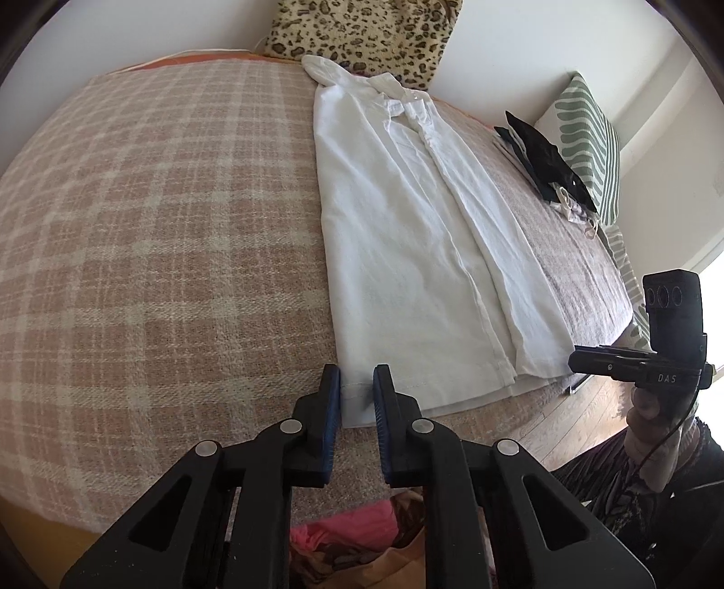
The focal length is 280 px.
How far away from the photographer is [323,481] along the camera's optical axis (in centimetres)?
6.3

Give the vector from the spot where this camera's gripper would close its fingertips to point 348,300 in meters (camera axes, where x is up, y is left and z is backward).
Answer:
(0.034, 0.004, -0.010)

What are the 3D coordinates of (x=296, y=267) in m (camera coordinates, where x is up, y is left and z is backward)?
(0.017, 0.033, -0.148)

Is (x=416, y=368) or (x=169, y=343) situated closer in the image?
(x=169, y=343)

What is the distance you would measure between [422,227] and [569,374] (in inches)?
7.12

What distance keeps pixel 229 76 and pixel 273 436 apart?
0.41 metres

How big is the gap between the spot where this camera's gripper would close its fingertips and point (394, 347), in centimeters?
2.3

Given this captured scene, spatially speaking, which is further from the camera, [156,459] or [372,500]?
[372,500]

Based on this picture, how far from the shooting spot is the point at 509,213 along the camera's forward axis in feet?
0.90

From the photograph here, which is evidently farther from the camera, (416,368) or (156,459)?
(416,368)

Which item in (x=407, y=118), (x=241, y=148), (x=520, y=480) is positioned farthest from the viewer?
(x=407, y=118)

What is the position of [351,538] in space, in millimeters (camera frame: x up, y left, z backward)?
(-402, 10, -341)

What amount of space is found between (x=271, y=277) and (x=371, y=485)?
0.373 ft

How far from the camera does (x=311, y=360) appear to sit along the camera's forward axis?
4.97 inches

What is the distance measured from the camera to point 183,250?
128 millimetres

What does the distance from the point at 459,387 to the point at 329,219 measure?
0.12 metres

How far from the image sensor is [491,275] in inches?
7.86

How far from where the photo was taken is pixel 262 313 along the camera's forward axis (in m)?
0.13

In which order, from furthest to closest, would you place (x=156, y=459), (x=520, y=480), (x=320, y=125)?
(x=320, y=125) > (x=156, y=459) > (x=520, y=480)

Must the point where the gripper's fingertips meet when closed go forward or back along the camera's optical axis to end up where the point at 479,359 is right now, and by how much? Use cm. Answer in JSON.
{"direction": "forward", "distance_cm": 2.1}

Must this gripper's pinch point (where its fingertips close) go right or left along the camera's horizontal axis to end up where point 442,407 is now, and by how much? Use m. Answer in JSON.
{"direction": "right", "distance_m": 0.046}

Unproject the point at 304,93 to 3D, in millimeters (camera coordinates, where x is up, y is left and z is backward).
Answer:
(258, 66, -274)

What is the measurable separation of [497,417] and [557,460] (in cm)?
85.0

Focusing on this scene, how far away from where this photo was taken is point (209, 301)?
0.399 ft

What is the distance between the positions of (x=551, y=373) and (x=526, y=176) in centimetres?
43.5

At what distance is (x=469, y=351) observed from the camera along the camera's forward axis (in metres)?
0.15

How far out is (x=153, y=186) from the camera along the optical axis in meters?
0.14
